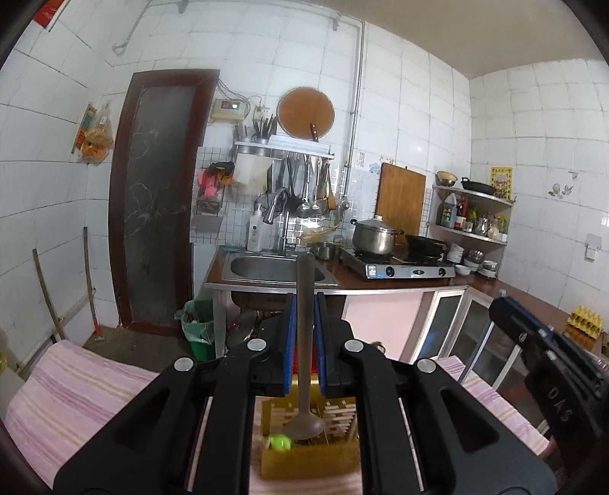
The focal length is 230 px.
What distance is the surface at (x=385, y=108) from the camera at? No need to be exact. Approximately 1.5 m
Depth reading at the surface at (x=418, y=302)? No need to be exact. Approximately 1.3 m
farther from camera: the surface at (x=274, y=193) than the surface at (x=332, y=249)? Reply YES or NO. NO
